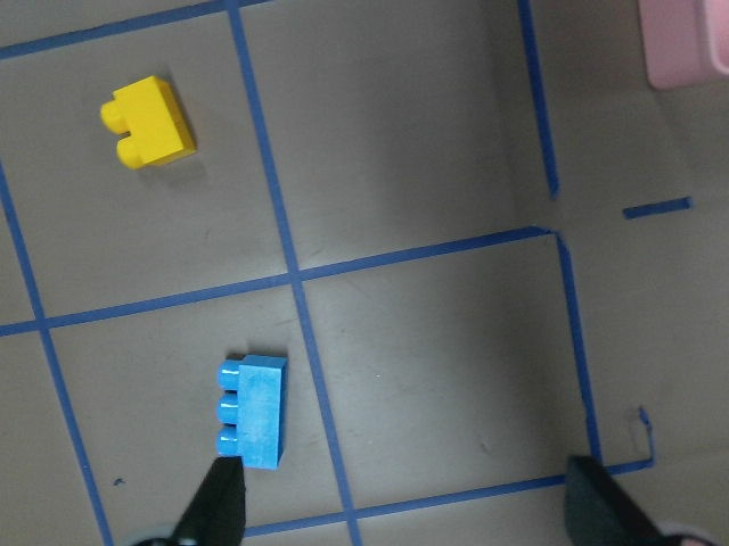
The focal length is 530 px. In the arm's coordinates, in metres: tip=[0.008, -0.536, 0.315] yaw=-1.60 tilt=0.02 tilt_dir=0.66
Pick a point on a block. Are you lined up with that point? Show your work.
Block: pixel (142, 110)
Spot straight below the gripper: (389, 304)
Gap right in the image ≈ -0.197 m
Gap up in the image ≈ 0.169 m
Image right, in the arm's axes = (cos(yaw), sin(yaw)) = (cos(-1.60), sin(-1.60)) = (-0.029, -1.000)
Image up, in the arm's axes = (-sin(yaw), cos(yaw)) = (1.000, -0.029)
Move = gap right * image right + gap up * image up = -0.197 * (-0.029, -1.000) + 0.169 * (1.000, -0.029) = (0.175, 0.192) m
New position = tip + move = (0.008, -0.536) + (0.175, 0.192) = (0.183, -0.344) m
Distance to move = sqrt(0.175^2 + 0.192^2) = 0.260 m
Lined up (within 0.02 m)? 0.260 >= 0.02, so no
